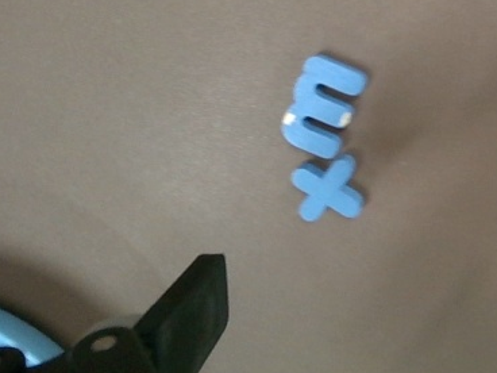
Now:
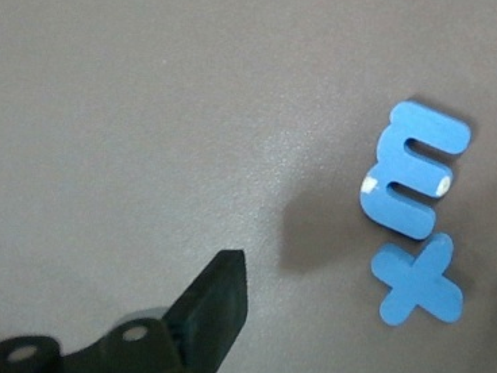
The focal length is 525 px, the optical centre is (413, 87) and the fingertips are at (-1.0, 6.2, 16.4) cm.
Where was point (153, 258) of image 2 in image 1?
[119, 178]
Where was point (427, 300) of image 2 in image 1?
[335, 203]
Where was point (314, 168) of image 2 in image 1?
[246, 106]
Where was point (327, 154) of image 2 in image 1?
[256, 95]
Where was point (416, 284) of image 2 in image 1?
[326, 191]
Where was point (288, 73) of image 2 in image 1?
[223, 32]
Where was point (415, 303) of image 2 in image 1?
[326, 205]
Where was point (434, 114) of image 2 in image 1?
[337, 65]
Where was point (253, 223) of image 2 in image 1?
[200, 149]
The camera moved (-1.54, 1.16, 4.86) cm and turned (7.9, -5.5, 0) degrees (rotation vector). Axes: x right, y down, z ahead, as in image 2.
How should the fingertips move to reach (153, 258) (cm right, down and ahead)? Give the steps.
Match in image 1: (119, 178)
Lens distortion: small
With the camera's turn undone = (119, 178) rotated by (-7.9, 5.5, 0) degrees = (174, 249)
Disparity in x = 174 − 153 = 21 px
Pixels from centre = 174 − 413 = -239 px
Depth = (focal length × move right − pixels from centre × move ahead) / disparity = (525 × (-1.54) − (-239) × 4.86) / 21 = (-808.5 − (-1161.54)) / 21 = 353.04 / 21 = 16.8 cm
Right of the camera = (x − centre x) × depth / focal length = (153 − 413) × 16.8 / 525 = -8.3 cm
Down from the camera = (y − centre y) × depth / focal length = (258 − 87) × 16.8 / 525 = 5.5 cm
Offset = (right, down, depth) − fingertips = (-8.3, 5.5, 16.8) − (-1.0, 6.2, 16.4) = (-7.3, -0.7, 0.4) cm
Between the fingers? no
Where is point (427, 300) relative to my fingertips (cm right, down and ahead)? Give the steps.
Match in image 1: (335, 203)
Lens distortion: small
With the camera's turn undone = (335, 203) rotated by (-7.9, 5.5, 0) degrees = (384, 280)
Disparity in x = 384 − 427 = -43 px
Pixels from centre = 384 − 413 = -29 px
Depth = (focal length × move right − pixels from centre × move ahead) / disparity = (525 × (-1.54) − (-29) × 4.86) / (-43) = (-808.5 − (-140.94)) / (-43) = -667.56 / (-43) = 15.5 cm
Right of the camera = (x − centre x) × depth / focal length = (427 − 413) × 15.5 / 525 = 0.4 cm
Down from the camera = (y − centre y) × depth / focal length = (300 − 87) × 15.5 / 525 = 6.3 cm
Offset = (right, down, depth) − fingertips = (0.4, 6.3, 15.5) − (-1.0, 6.2, 16.4) = (1.4, 0.1, -0.9) cm
Between the fingers? yes
